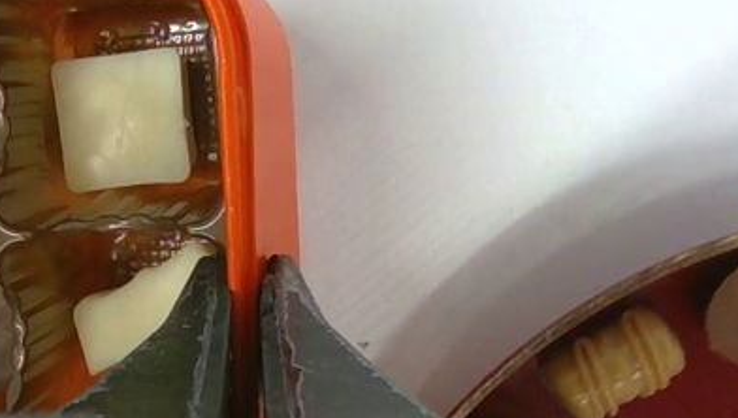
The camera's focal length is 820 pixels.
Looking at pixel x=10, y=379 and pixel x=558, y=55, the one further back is pixel x=558, y=55.
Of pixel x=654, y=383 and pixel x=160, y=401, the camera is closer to pixel x=160, y=401.
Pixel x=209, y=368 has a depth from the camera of 9.1 centimetres.
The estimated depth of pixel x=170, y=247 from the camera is 16.6 centimetres.
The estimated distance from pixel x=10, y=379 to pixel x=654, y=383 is 15.2 centimetres.
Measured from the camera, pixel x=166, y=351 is 9.5 centimetres away.
